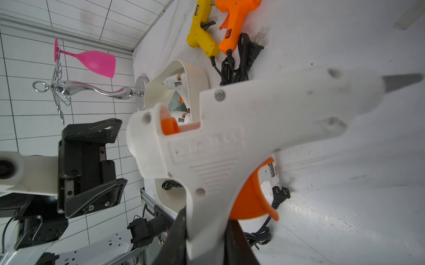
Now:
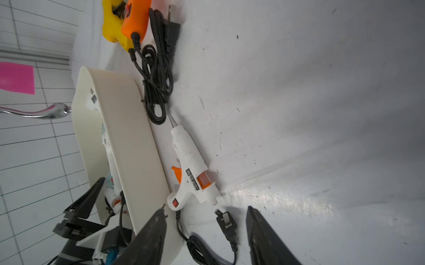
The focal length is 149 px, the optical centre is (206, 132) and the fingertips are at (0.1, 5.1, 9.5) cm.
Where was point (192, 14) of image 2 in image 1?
[274, 40]
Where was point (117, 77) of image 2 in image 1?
[197, 71]
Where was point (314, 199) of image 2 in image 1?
[352, 181]
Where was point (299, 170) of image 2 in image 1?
[345, 160]
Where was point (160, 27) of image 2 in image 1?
[247, 47]
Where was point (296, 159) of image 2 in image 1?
[345, 153]
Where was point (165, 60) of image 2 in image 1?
[246, 70]
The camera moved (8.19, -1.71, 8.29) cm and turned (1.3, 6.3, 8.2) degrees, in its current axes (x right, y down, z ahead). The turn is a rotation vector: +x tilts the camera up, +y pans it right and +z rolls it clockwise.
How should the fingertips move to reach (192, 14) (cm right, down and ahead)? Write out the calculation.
Match in image 1: (274, 40)
Lens distortion: small
With the camera's turn undone = (274, 40) rotated by (-1.3, -6.3, -8.2) degrees = (242, 41)
Shift in x = 242 - 192 = 50 px
Pixels from centre = 242 - 206 = 36 px
Depth = (focal length * move right - pixels from centre * move ahead) / shift = (149 * 8.19 - 36 * 8.29) / 50 = (1220.31 - 298.44) / 50 = 921.87 / 50 = 18.4 cm
Right of the camera: about -1.8 cm
Down from the camera: about -13.6 cm
From the fingertips = (right, down, depth) - fingertips = (-1.8, -13.6, 18.4) - (0.1, 5.1, 9.5) = (-1.9, -18.7, 8.9) cm
If I closed now, would that point be between the fingertips? no
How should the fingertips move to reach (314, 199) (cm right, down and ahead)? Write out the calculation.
Match in image 1: (352, 181)
Lens distortion: small
With the camera's turn undone = (352, 181) rotated by (-1.3, -6.3, -8.2) degrees = (329, 162)
Shift in y = 162 - 199 = -37 px
Pixels from centre = 162 - 132 = 30 px
Depth = (focal length * move down - pixels from centre * move ahead) / shift = (149 * (-1.71) - 30 * 8.29) / (-37) = (-254.79 - 248.7) / (-37) = -503.49 / (-37) = 13.6 cm
Right of the camera: about 9.9 cm
Down from the camera: about 5.8 cm
From the fingertips = (right, down, depth) - fingertips = (9.9, 5.8, 13.6) - (0.1, 5.1, 9.5) = (9.8, 0.7, 4.1) cm
If I closed now, would that point be between the fingertips? no
